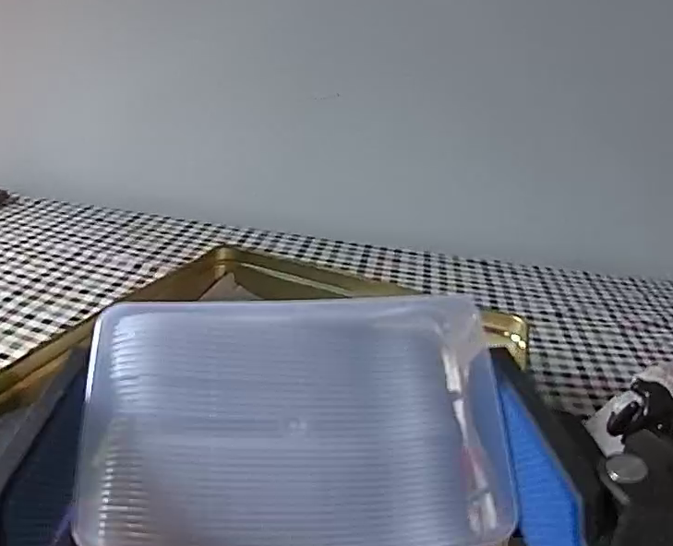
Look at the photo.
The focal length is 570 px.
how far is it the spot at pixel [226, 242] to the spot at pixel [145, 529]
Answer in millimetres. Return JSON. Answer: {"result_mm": 425}
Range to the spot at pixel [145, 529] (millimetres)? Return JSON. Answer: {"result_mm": 85}
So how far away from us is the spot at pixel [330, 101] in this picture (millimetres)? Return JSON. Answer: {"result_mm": 503}
